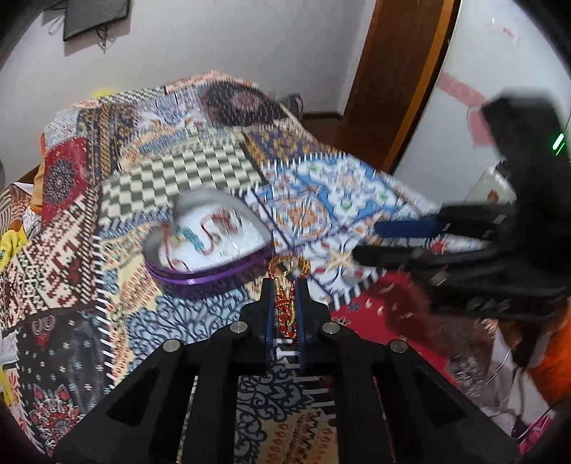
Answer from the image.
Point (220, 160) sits 27.5 cm from the camera.
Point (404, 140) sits 100.8 cm from the camera.
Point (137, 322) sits 12.3 cm from the camera.
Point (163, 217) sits 20.1 cm from the camera.
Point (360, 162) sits 33.7 cm from the camera.
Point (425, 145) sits 93.9 cm from the camera.
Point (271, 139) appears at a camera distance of 34.7 cm.
